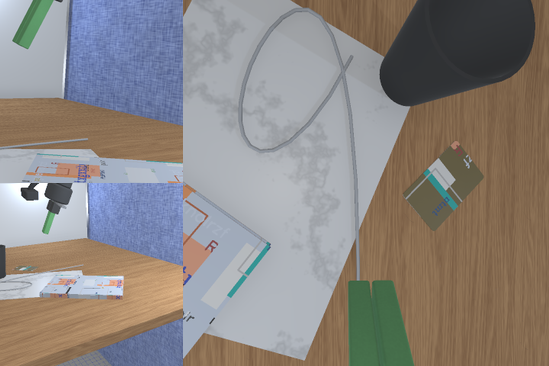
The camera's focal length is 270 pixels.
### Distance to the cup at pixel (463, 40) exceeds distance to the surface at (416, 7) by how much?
Seen from the camera, the cup at pixel (463, 40) lies further off than the surface at (416, 7) by about 58 mm.

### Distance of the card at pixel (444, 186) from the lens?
The scene depth at the card at pixel (444, 186) is 292 mm.

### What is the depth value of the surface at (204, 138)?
The distance between the lens and the surface at (204, 138) is 214 mm.

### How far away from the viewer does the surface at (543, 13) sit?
The scene depth at the surface at (543, 13) is 336 mm.

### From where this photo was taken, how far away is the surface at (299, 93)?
Seen from the camera, the surface at (299, 93) lies at a depth of 240 mm.

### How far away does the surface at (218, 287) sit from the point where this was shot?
The camera is separated from the surface at (218, 287) by 207 mm.

